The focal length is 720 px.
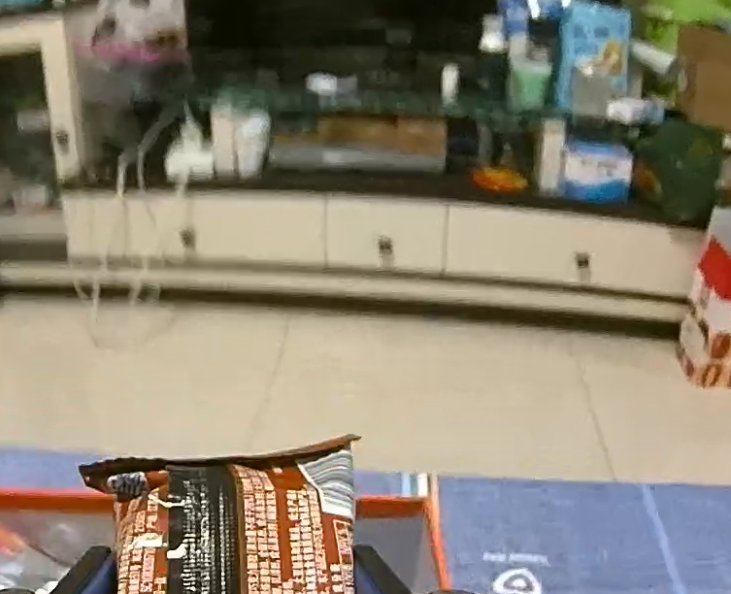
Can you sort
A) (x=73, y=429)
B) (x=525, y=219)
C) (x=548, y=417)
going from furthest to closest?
(x=525, y=219)
(x=548, y=417)
(x=73, y=429)

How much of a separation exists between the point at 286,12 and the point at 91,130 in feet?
1.722

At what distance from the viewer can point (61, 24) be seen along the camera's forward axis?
55.37 inches

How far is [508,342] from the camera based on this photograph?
4.890ft

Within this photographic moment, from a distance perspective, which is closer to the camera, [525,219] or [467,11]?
[525,219]

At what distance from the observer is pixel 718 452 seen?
1172 mm

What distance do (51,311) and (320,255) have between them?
628mm

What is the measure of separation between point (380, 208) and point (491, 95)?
13.65 inches

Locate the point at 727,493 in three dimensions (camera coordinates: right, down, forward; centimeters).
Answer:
(26.2, 12.7, 45.6)

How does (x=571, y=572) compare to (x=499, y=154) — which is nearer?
(x=571, y=572)

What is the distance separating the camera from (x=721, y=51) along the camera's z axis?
4.448 feet

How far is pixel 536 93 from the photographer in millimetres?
1423

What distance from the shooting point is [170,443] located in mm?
1140

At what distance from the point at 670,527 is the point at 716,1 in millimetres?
1510

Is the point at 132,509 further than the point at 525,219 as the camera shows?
No

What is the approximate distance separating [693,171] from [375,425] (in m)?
0.787

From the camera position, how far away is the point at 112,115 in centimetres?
154.4

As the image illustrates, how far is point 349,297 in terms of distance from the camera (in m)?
1.589

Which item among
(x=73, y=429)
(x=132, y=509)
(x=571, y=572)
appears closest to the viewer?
(x=132, y=509)

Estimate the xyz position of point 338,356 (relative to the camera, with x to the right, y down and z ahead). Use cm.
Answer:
(-5.2, 11.5, 140.3)

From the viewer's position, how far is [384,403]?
4.174ft

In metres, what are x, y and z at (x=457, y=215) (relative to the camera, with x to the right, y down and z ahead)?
(0.184, -0.161, 1.423)

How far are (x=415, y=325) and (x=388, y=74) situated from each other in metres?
0.550
